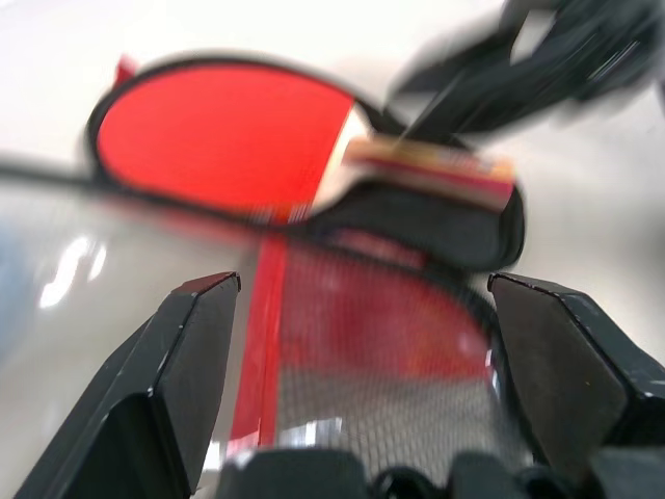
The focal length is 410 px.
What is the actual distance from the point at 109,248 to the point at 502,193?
21.3 cm

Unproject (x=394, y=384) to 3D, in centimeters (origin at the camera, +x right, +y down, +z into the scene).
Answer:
(2.5, 5.4, 16.6)

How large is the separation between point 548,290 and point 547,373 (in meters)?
0.02

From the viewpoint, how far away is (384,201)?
0.767 ft

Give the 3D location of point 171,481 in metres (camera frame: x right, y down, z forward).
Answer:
(-0.026, 0.037, 0.065)

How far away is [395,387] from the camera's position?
16.5 centimetres

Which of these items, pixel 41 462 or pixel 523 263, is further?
pixel 523 263

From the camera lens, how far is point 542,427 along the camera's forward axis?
0.254ft

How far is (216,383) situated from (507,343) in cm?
6.6

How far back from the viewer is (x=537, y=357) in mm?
81

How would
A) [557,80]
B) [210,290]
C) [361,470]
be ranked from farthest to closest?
[557,80] > [210,290] > [361,470]

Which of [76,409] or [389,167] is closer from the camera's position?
[76,409]

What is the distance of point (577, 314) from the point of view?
0.07 m

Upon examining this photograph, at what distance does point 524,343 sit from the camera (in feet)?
0.29

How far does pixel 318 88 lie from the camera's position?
29.0 cm

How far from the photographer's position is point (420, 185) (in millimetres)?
243

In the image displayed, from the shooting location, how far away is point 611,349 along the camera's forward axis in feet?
0.21

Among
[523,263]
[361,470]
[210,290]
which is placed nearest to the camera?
[361,470]

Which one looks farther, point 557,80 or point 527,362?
point 557,80

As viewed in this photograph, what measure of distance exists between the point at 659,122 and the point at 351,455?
391mm

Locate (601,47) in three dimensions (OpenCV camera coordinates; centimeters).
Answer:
(9.8, -7.4, 14.7)

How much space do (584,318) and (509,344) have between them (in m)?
0.03

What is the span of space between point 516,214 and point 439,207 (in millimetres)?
45
